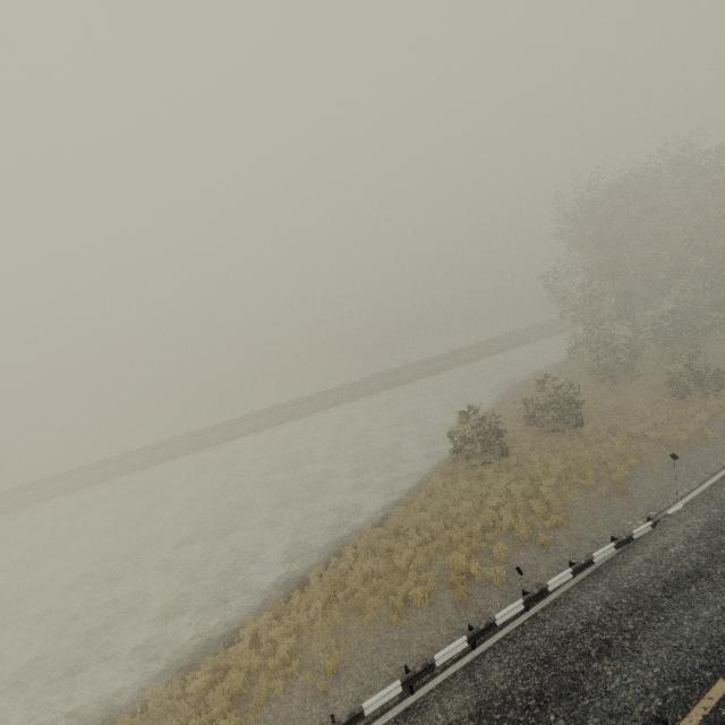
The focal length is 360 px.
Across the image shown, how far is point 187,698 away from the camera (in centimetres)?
1062

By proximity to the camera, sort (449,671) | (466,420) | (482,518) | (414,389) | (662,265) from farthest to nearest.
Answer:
(414,389), (662,265), (466,420), (482,518), (449,671)

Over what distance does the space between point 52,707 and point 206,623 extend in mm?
4768

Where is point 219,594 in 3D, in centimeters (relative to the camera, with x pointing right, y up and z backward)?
(-594, -961, -1503)

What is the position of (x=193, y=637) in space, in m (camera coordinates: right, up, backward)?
(-6.10, -9.89, -13.05)

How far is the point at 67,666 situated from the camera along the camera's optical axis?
13.3m

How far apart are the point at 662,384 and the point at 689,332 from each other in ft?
12.8

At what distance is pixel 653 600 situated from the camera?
393 inches

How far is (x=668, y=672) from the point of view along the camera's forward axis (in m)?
8.27

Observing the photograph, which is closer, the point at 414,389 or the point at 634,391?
the point at 634,391

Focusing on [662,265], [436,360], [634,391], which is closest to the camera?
[634,391]

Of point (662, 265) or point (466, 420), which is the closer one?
point (466, 420)

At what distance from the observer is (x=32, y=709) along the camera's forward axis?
11.8 metres

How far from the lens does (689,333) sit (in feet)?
80.0

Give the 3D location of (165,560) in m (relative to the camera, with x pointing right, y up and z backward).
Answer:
(-9.99, -10.05, -18.42)

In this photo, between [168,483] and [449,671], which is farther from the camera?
[168,483]

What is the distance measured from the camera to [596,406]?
23.5 meters

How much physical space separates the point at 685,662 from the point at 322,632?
9.54 m

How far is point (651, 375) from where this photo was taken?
2584 centimetres

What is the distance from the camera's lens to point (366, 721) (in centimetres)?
889
